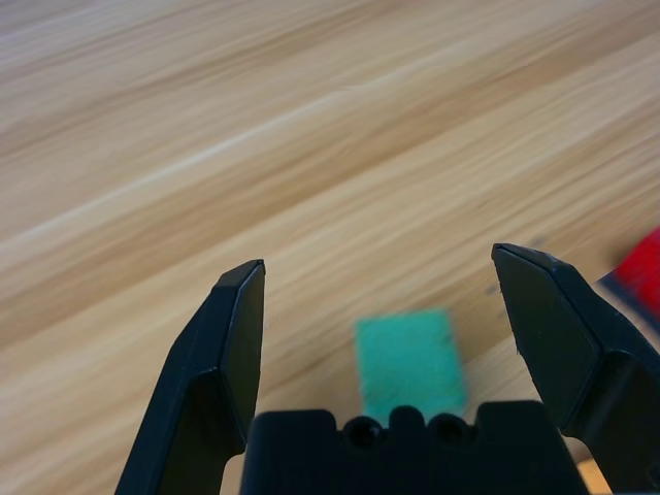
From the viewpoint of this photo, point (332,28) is 38.7 cm away.
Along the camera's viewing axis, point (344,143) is 30.3 cm out.
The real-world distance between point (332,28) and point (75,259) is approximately 30.1 cm.
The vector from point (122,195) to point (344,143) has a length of 16.6 cm.
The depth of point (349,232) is 25.8 cm.
